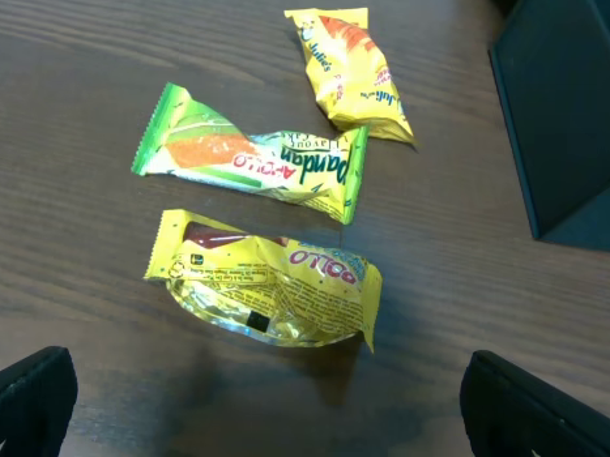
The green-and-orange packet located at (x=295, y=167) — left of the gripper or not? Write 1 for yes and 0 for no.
0

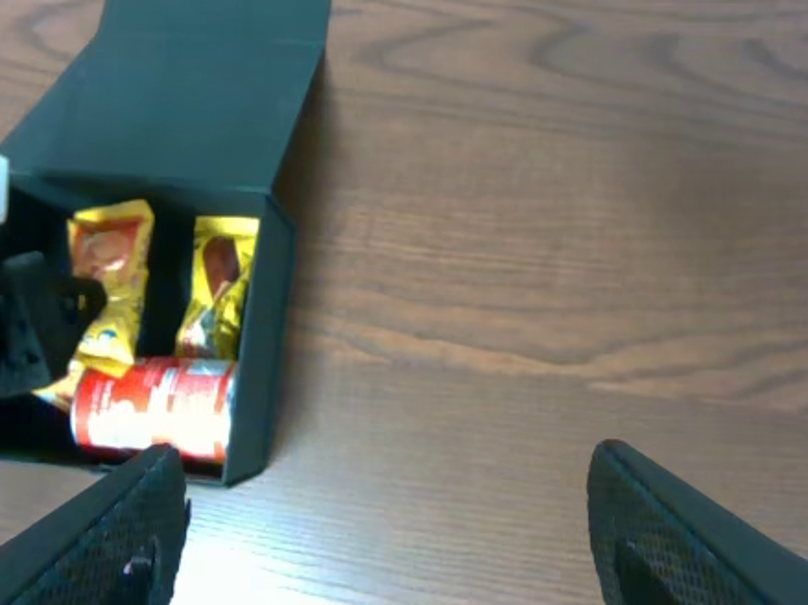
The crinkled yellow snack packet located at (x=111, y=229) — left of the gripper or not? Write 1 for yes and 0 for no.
1

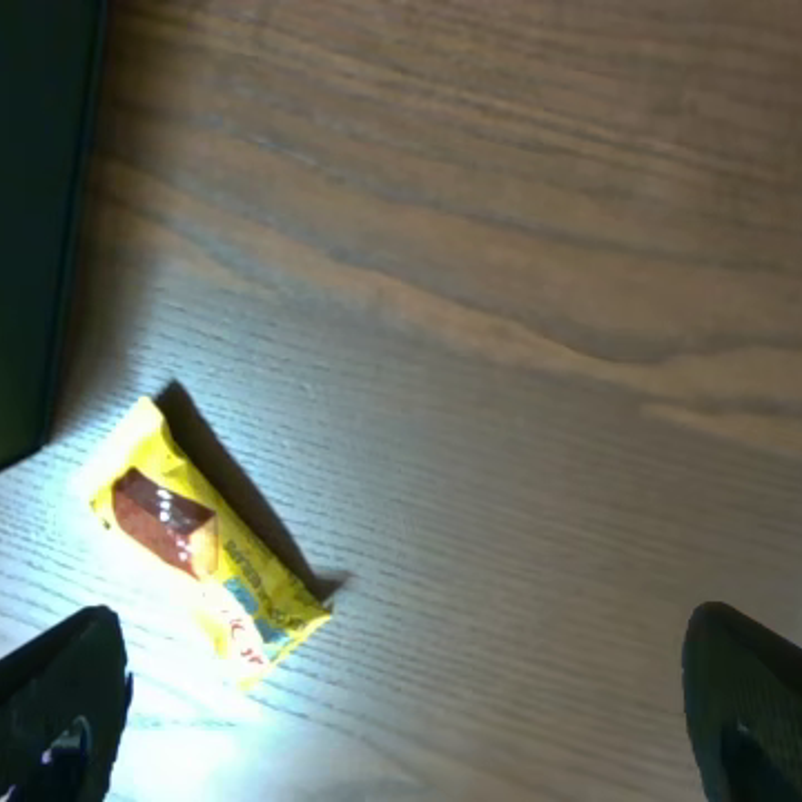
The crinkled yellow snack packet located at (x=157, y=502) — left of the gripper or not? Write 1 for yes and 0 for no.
1

